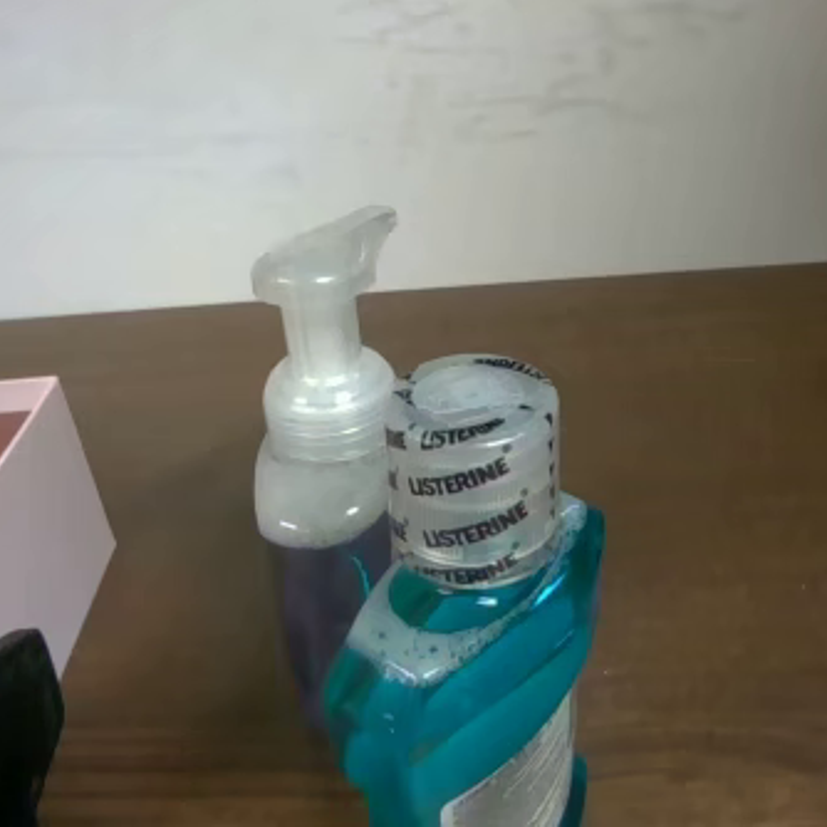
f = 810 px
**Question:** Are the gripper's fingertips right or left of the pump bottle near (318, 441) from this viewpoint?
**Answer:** Right.

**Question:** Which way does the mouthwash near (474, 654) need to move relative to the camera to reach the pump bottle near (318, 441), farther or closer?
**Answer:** Farther.

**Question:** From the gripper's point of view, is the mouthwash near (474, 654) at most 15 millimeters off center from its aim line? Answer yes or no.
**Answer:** No.

